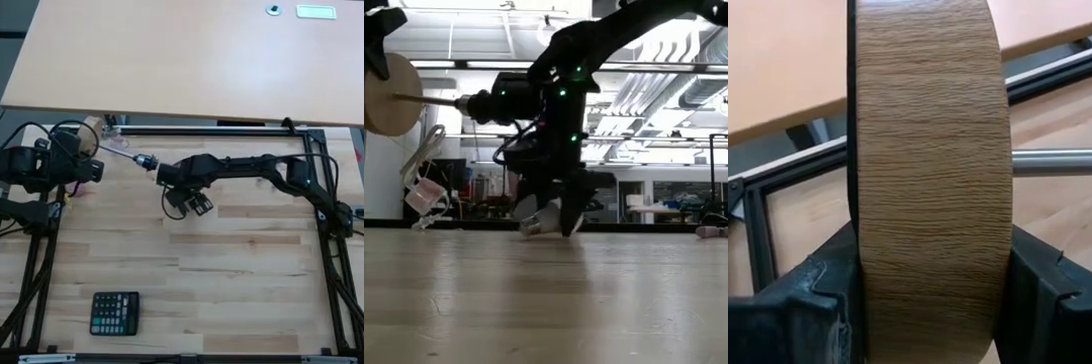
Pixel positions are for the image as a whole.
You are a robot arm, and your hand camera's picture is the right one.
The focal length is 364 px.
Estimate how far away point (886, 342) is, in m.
0.085
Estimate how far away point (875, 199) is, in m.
0.080
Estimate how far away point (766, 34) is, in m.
0.618
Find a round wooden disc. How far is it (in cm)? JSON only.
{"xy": [927, 139], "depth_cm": 8.1}
